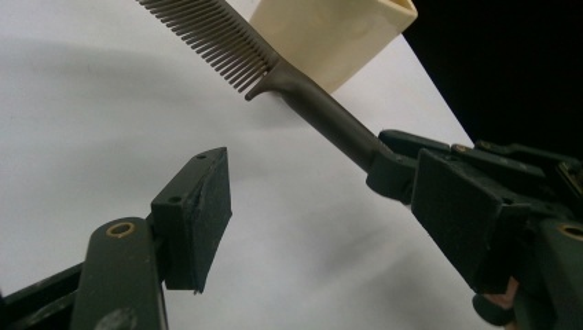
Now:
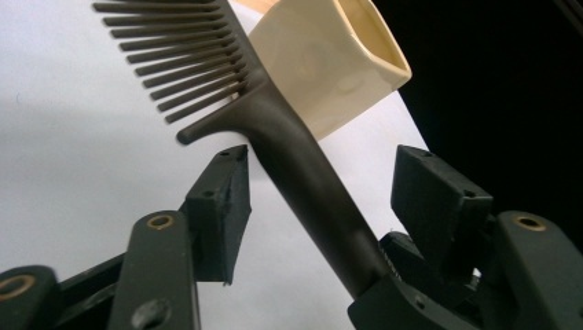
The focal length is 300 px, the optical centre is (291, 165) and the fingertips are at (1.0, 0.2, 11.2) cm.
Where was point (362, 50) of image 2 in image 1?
out of view
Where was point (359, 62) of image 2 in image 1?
[368, 5]
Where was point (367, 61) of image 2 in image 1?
[375, 2]
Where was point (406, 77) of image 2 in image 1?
[412, 16]
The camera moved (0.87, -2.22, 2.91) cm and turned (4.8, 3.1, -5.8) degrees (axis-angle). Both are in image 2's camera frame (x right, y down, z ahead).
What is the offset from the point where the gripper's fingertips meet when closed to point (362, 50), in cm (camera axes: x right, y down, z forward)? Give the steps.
Match in image 1: out of view, so can't triangulate
Estimated depth ≈ 16.4 cm
Right of the camera = (x - centre x) × depth / focal length = (362 - 291) × 16.4 / 300 = 3.9 cm
Down from the camera = (y - centre y) × depth / focal length = (50 - 165) × 16.4 / 300 = -6.3 cm
From the fingertips = (right, down, depth) - fingertips = (3.9, -6.3, 16.4) - (1.0, 0.2, 11.2) = (2.9, -6.5, 5.2) cm
Between the fingers? no
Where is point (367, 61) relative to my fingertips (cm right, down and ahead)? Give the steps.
Match in image 1: (375, 2)
Lens distortion: small
Corrected for the turn = (375, 2) rotated by (-4.8, -3.1, 5.8) degrees = (369, 43)
Parallax in y = 43 - 61 = -18 px
Pixels from centre = 43 - 165 = -122 px
Depth = (focal length × move down - pixels from centre × move ahead) / parallax = (300 × (-2.22) - (-122) × 2.91) / (-18) = (-666 - (-355.02)) / (-18) = -310.98 / (-18) = 17.3 cm
Right of the camera = (x - centre x) × depth / focal length = (367 - 291) × 17.3 / 300 = 4.4 cm
Down from the camera = (y - centre y) × depth / focal length = (61 - 165) × 17.3 / 300 = -6.0 cm
From the fingertips = (right, down, depth) - fingertips = (4.4, -6.0, 17.3) - (1.0, 0.2, 11.2) = (3.4, -6.2, 6.1) cm
Between the fingers? no
